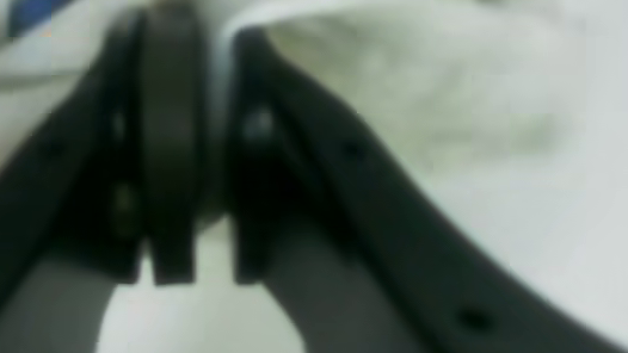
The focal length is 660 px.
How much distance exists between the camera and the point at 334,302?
0.080 m

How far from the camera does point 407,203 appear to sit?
0.255 feet

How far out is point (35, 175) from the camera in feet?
0.248

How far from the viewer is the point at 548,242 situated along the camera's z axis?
0.256m

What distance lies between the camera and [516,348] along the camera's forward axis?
6.1cm
